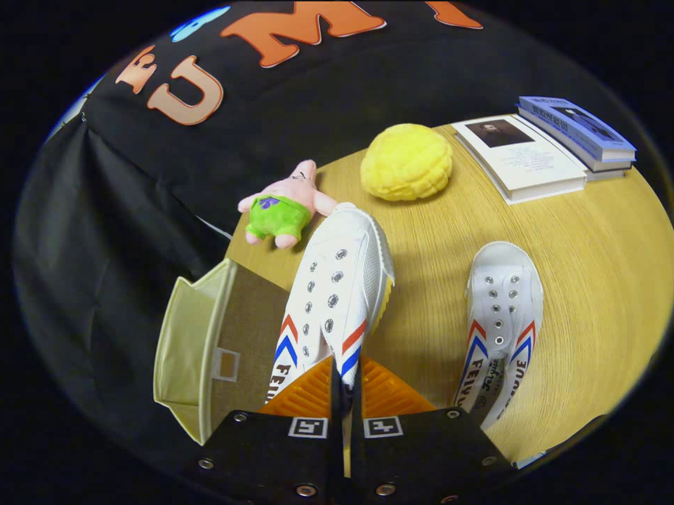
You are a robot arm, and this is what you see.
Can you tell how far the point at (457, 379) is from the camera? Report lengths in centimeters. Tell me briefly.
Maybe 17.6 centimeters.

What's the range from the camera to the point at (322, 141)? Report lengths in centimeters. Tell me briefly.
About 61.1 centimeters.

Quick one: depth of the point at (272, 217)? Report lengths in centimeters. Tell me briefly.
The camera is 39.4 centimeters from the point at (272, 217).

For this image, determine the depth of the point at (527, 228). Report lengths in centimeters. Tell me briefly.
Roughly 21.5 centimeters from the viewpoint.

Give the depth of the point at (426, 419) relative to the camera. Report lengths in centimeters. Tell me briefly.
About 5.6 centimeters from the camera.

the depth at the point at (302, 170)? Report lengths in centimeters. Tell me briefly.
51.5 centimeters, roughly.

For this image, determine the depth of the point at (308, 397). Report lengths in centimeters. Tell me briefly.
I'd say 8.5 centimeters.

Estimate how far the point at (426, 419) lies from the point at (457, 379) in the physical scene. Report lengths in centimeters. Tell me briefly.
roughly 16.9 centimeters

